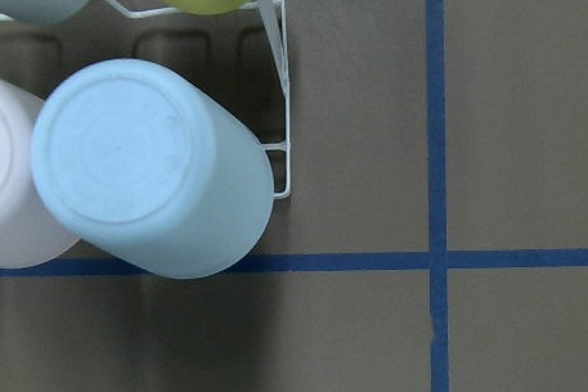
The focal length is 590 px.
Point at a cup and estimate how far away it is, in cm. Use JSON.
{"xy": [146, 167], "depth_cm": 17.5}
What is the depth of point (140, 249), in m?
0.188
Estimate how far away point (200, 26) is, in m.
0.337
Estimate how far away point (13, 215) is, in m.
0.187
